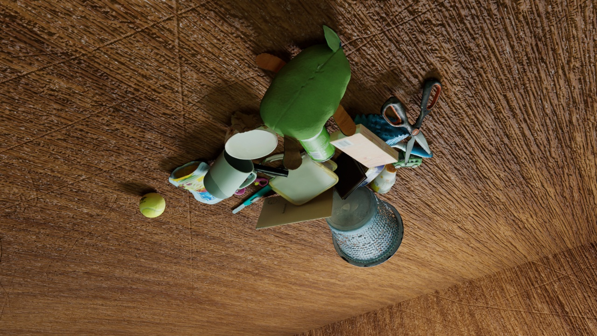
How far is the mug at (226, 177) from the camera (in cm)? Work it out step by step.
Edge pixels: (245, 159), (217, 198)
Actual span ~ 11.4 cm
Apparent span = sqrt((245 - 217)**2 + (198 - 159)**2) = 48 px
Focal length ~ 430 px
Distance from the camera = focal length * actual span / apparent span = 430 * 11.4 / 48 = 102.1 cm
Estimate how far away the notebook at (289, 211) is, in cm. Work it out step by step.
Edge pixels: (259, 213), (332, 202)
Actual span ~ 20.3 cm
Apparent span = sqrt((332 - 259)**2 + (213 - 202)**2) = 74 px
Distance from the camera = focal length * actual span / apparent span = 430 * 20.3 / 74 = 118.0 cm
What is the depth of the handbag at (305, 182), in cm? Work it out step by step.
Edge pixels: (269, 180), (338, 180)
Actual span ~ 17.8 cm
Apparent span = 338 - 269 = 69 px
Distance from the camera = focal length * actual span / apparent span = 430 * 17.8 / 69 = 110.9 cm
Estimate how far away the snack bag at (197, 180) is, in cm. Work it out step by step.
Edge pixels: (193, 161), (210, 204)
Actual span ~ 12.0 cm
Apparent span = sqrt((210 - 193)**2 + (204 - 161)**2) = 46 px
Distance from the camera = focal length * actual span / apparent span = 430 * 12.0 / 46 = 112.2 cm
